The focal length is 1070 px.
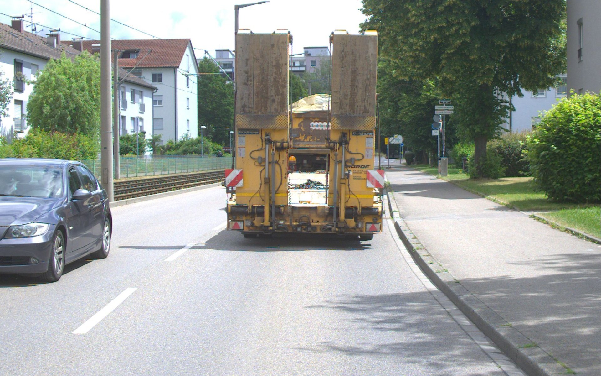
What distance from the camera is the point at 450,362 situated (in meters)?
8.00

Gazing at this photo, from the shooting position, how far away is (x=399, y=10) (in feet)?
145

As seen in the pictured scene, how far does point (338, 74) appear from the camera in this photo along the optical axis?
16.6m

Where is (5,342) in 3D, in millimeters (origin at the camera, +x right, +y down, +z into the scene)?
(-2306, 1239, 8434)

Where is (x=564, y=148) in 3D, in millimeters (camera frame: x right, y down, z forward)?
(6270, -825, 25263)

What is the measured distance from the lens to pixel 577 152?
25167 mm

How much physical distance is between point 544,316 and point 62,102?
62.0 m

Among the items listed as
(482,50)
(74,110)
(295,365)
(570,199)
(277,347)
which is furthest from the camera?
(74,110)

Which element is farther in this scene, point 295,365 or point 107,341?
point 107,341

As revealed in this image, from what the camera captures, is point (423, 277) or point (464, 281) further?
point (423, 277)

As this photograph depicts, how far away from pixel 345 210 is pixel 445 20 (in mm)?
27468

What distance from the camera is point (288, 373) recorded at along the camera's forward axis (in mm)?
7444

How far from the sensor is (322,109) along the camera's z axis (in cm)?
2782

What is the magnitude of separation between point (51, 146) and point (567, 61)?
25252 mm

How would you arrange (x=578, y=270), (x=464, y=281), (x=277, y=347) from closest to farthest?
1. (x=277, y=347)
2. (x=464, y=281)
3. (x=578, y=270)

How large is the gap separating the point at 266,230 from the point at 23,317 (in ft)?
25.1

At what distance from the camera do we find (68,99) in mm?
68771

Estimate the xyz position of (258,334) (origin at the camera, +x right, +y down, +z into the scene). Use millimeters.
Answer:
(-345, 1270, 9137)

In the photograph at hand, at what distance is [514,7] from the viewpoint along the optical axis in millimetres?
49200

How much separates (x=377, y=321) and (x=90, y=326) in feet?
8.68

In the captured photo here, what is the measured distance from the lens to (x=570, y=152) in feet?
82.9

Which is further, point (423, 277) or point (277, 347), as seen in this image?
point (423, 277)

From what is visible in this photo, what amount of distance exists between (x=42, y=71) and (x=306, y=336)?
234 ft
